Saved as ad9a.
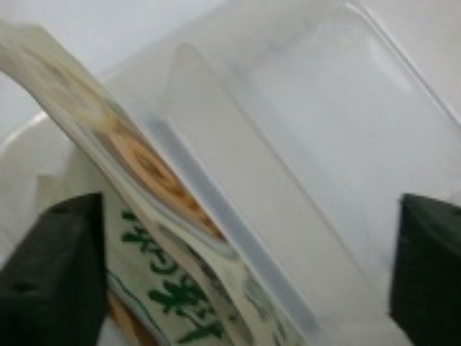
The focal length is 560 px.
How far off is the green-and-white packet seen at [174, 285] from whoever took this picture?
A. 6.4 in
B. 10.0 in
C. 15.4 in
A. 6.4 in
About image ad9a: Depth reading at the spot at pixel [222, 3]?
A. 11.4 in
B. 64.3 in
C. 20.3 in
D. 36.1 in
A. 11.4 in
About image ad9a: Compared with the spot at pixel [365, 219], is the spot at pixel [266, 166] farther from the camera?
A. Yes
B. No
B. No
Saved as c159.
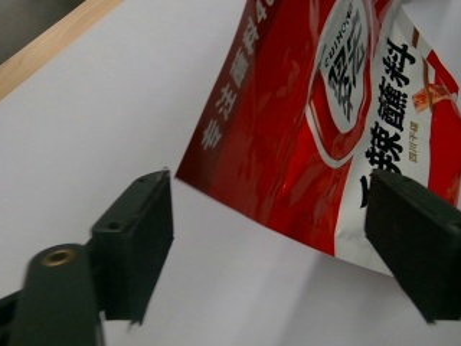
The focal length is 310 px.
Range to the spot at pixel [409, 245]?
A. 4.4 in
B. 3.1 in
B. 3.1 in
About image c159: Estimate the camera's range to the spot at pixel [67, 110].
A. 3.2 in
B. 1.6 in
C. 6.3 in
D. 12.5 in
D. 12.5 in
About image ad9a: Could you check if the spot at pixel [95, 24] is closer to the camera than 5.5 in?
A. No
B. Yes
A. No
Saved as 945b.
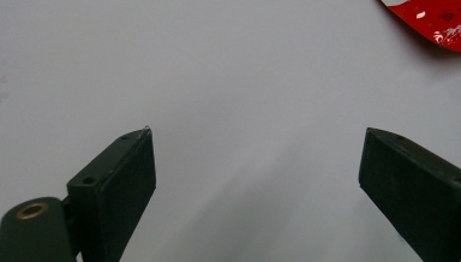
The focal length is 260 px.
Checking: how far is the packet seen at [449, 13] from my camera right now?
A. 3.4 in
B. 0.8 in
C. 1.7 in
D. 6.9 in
D. 6.9 in
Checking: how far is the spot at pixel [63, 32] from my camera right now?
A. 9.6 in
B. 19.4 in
A. 9.6 in
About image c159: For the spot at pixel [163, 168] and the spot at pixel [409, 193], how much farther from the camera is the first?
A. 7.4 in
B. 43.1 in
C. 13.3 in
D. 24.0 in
A. 7.4 in
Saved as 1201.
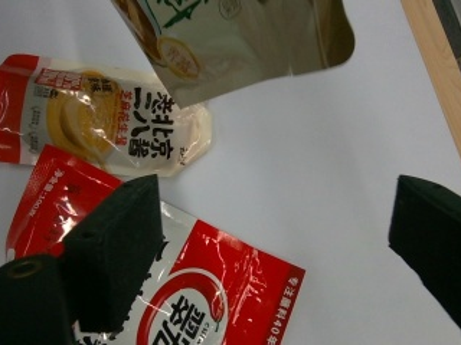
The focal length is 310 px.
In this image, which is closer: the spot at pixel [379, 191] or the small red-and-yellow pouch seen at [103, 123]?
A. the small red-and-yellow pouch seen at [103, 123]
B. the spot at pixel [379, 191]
A. the small red-and-yellow pouch seen at [103, 123]
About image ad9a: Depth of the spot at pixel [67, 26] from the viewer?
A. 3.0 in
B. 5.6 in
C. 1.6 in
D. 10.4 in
D. 10.4 in
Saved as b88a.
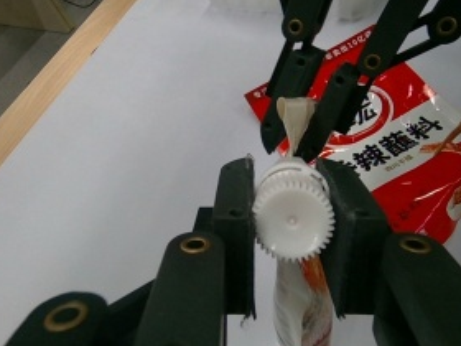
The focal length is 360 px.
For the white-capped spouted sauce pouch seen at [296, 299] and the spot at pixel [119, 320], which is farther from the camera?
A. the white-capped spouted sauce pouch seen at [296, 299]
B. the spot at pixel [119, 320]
A. the white-capped spouted sauce pouch seen at [296, 299]
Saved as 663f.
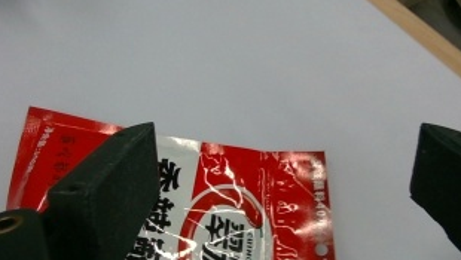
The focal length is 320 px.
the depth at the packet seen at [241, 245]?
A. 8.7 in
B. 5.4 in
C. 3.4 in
A. 8.7 in
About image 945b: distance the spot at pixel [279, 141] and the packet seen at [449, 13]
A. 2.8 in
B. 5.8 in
B. 5.8 in
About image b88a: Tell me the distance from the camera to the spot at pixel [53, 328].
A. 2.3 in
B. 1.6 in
A. 2.3 in
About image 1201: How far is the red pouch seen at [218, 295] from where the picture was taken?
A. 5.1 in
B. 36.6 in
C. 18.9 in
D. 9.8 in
D. 9.8 in
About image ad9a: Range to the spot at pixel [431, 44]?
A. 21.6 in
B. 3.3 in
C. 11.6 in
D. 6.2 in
C. 11.6 in
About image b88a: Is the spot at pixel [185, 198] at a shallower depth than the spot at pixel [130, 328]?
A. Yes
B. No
B. No
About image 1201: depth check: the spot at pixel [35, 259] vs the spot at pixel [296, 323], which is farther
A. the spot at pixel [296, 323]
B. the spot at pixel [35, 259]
A. the spot at pixel [296, 323]
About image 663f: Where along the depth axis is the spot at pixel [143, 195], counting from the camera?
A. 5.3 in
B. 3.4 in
B. 3.4 in
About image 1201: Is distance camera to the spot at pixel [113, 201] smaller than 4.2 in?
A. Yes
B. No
A. Yes
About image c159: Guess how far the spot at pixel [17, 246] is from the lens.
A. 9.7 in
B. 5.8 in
A. 9.7 in
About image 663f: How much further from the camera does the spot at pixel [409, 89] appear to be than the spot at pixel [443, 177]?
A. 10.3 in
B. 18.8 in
A. 10.3 in
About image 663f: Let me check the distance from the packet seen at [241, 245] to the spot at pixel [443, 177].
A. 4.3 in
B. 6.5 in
B. 6.5 in
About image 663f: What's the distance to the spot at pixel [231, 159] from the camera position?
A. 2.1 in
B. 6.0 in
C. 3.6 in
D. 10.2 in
D. 10.2 in
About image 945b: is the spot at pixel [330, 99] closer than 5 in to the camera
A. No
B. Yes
A. No
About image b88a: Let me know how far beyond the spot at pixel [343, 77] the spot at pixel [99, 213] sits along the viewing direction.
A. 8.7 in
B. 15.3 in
A. 8.7 in
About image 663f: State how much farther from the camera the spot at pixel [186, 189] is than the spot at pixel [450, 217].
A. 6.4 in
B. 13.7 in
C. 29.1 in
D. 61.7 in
A. 6.4 in
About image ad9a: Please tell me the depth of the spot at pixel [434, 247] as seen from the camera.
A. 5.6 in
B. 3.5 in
B. 3.5 in
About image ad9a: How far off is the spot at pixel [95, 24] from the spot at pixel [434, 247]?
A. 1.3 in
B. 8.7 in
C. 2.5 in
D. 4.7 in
B. 8.7 in
